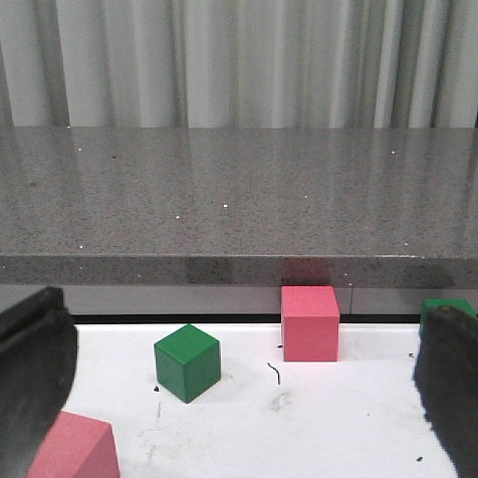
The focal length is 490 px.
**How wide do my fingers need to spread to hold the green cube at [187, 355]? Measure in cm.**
7.5 centimeters

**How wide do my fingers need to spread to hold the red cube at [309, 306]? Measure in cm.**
6.0 centimeters

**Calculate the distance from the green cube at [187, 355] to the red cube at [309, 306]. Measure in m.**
0.140 meters

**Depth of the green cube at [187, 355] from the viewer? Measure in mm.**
474 millimeters

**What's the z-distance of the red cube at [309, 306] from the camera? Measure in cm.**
52.9 centimeters

